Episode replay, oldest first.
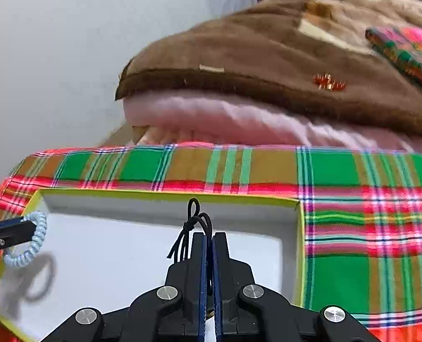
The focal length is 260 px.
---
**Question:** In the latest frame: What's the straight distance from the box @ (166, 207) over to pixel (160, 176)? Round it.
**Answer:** I get 6cm.

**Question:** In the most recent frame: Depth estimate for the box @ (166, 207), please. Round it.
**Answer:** Roughly 21cm.

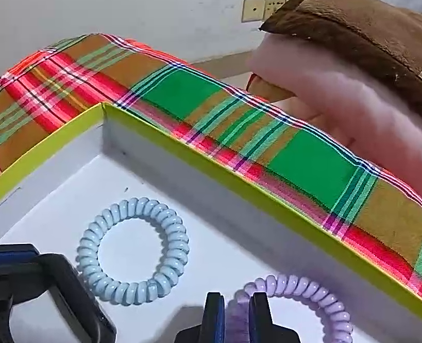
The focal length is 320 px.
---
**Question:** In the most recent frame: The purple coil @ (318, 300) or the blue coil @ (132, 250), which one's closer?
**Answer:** The closer one is the purple coil.

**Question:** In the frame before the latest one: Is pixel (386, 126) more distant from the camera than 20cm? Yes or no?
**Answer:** yes

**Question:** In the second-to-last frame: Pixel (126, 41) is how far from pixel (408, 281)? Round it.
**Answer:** They're about 124cm apart.

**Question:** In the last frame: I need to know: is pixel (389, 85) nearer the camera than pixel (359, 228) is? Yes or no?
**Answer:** no

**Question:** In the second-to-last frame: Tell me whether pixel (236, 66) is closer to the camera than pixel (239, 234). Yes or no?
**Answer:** no

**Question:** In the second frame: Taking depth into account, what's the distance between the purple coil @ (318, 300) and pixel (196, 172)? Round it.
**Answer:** Roughly 8cm.

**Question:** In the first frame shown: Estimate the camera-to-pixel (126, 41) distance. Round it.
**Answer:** Approximately 103cm.

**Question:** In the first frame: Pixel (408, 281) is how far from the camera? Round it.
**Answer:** It's about 13cm away.

